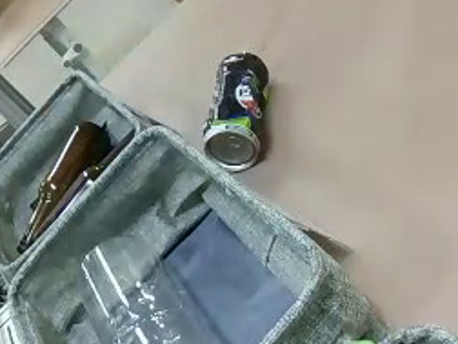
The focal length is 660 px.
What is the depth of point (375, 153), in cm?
54.6
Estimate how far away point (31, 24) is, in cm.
232.4
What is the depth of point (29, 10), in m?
2.418
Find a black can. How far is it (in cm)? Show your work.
Position in the image: (235, 130)
Edges: (211, 108), (264, 114)
Size in pixels = √((264 - 211)² + (114 - 108)²) = 53 px
True size ≈ 5.3 cm
Distance from the camera = focal length × true size / size in pixels = 660 × 5.3 / 53 = 66.0 cm
